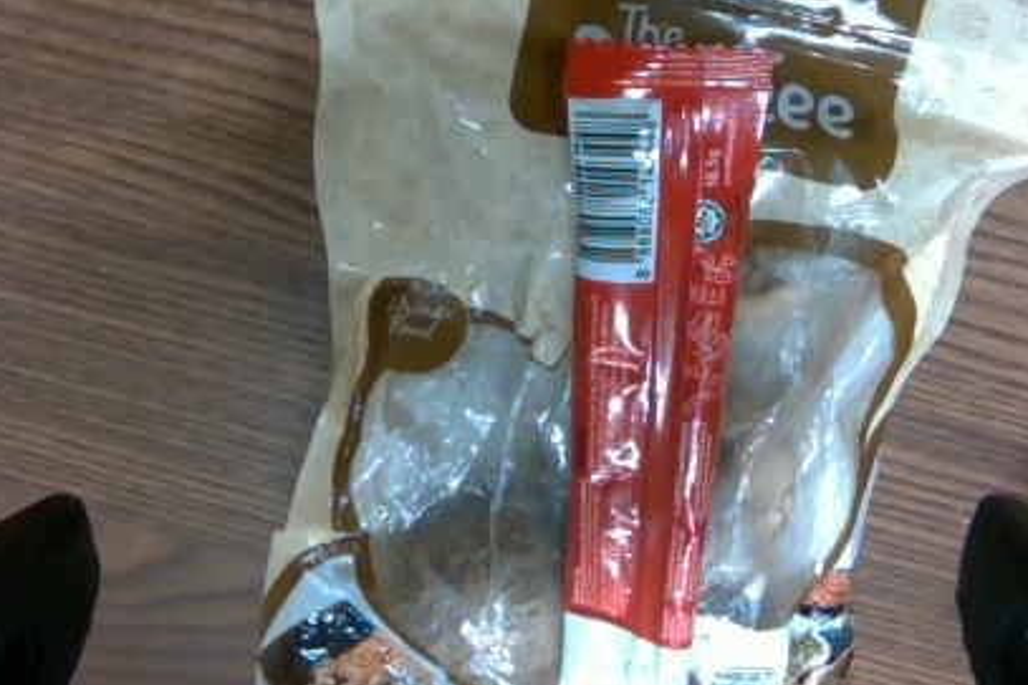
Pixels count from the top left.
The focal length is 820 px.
I'm curious how wide the barcode at [615, 122] is. Report lengths in cm. Format: JSON
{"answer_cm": 1.4}
Quick check: how far is the barcode at [615, 122] from the thin red plastic stick packet at [665, 102] (cm)? Format: JSON
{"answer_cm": 0.9}
Looking at this picture, how long is the barcode at [615, 122] (cm)? Format: JSON
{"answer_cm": 3.2}
